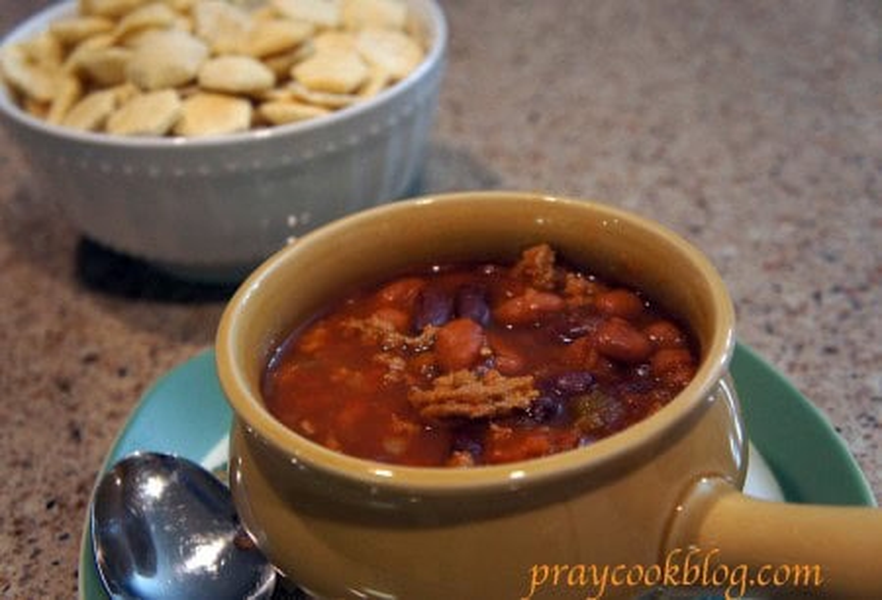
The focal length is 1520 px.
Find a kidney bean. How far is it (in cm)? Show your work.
Location: (528, 306)
Opposite edges: (494, 316), (561, 299)
Span in the image = sqrt((561 - 494)^2 + (316 - 299)^2) = 69 px
Actual span ≈ 1.5 cm
Depth = focal length * actual span / span in the image = 1520 * 1.5 / 69 = 33.0 cm
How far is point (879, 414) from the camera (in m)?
0.39
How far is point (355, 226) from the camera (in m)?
0.34
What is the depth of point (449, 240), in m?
0.35
